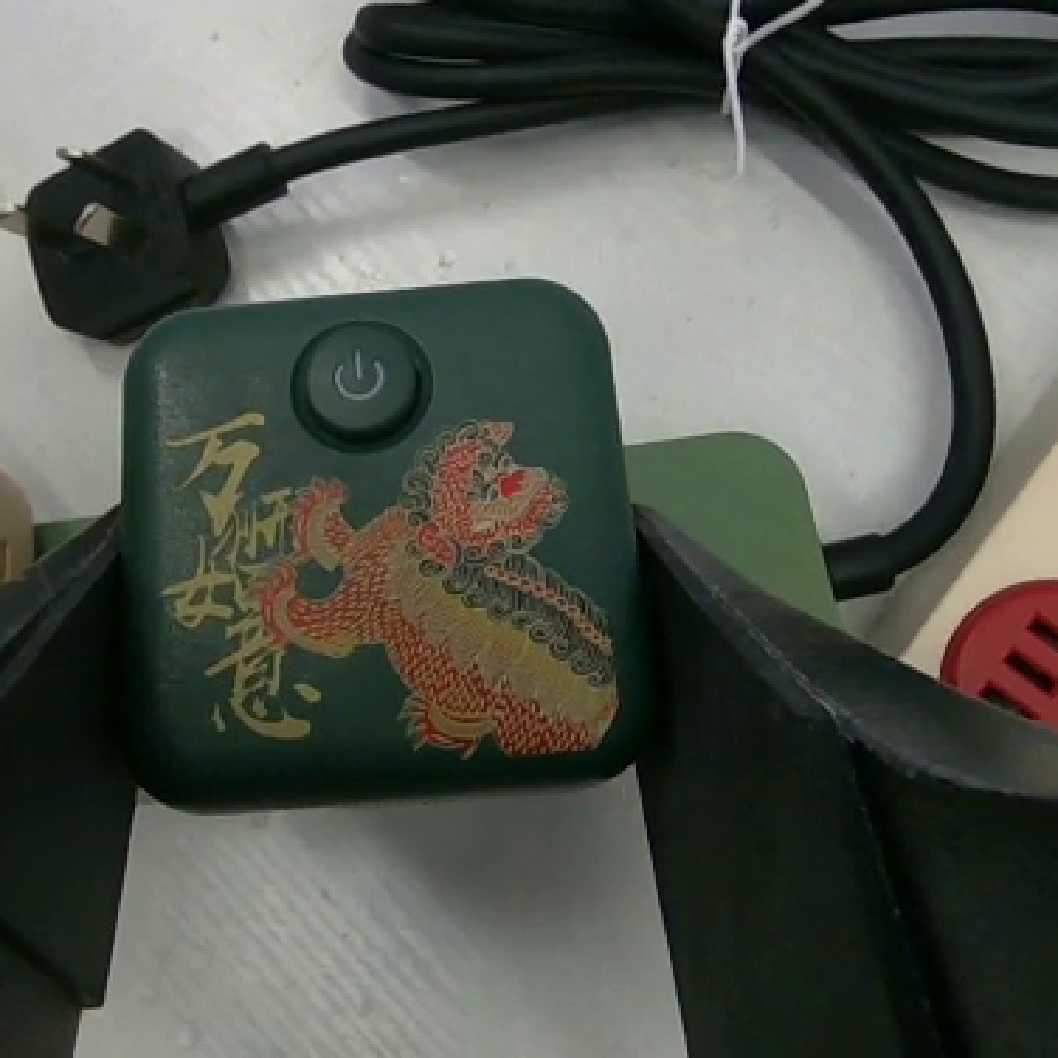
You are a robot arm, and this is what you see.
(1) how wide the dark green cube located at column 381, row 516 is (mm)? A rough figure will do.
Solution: 54
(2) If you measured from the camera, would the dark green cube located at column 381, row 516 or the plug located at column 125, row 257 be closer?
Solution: dark green cube
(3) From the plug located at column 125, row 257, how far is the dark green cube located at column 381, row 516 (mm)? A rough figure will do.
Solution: 106
